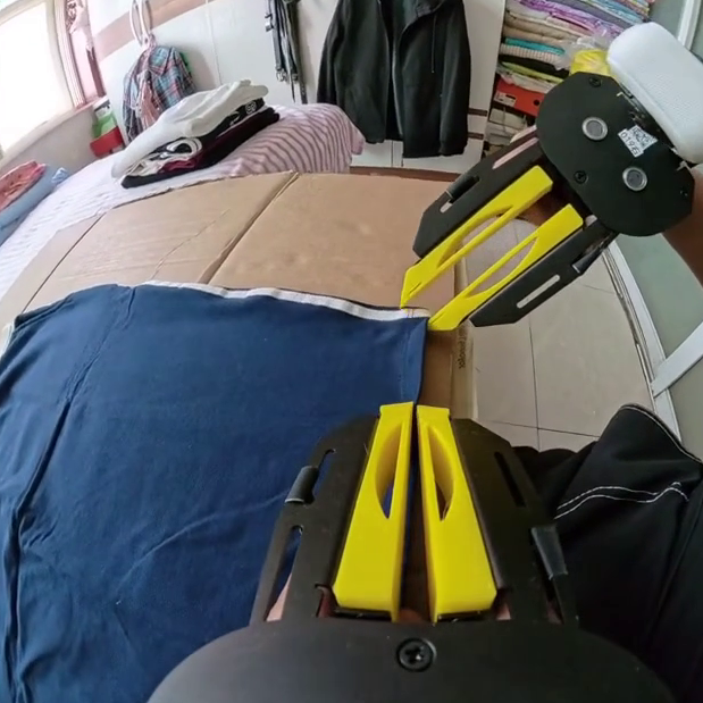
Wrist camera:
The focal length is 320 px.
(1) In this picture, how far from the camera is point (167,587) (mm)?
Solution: 208 mm.
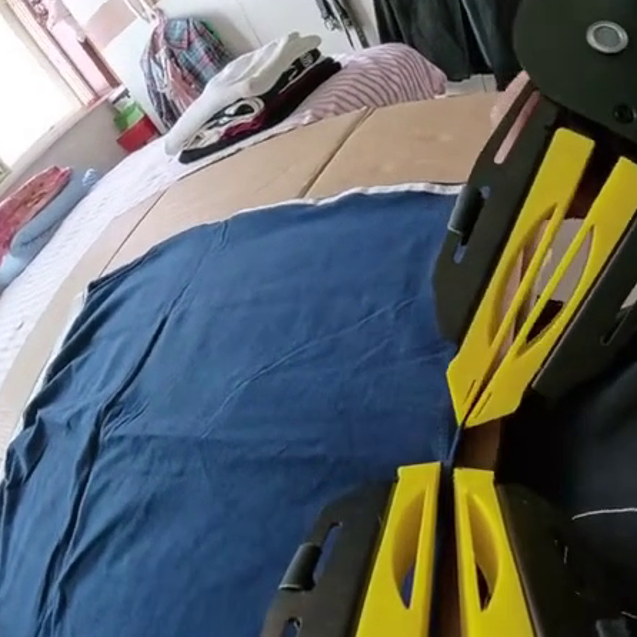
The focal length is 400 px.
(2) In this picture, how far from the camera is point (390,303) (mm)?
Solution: 402 mm.
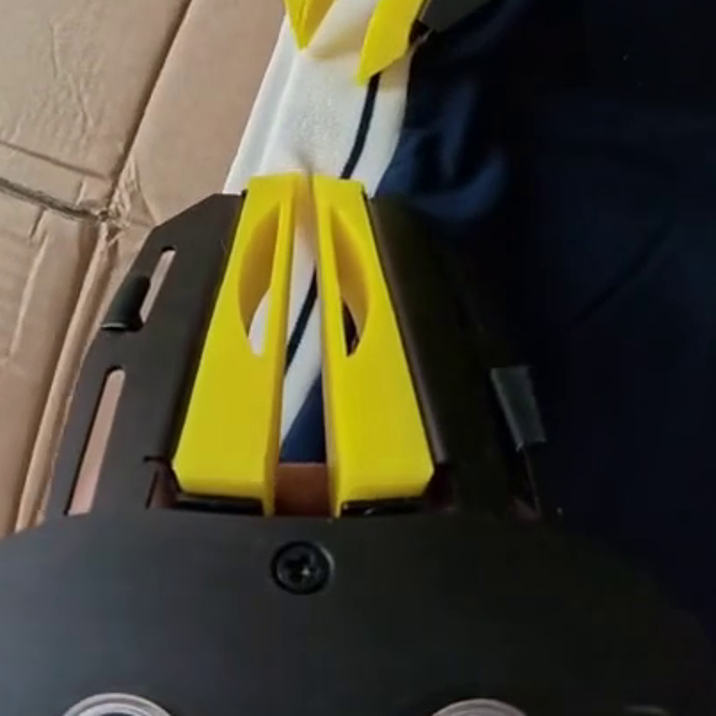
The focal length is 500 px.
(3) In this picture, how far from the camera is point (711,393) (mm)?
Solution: 266 mm.
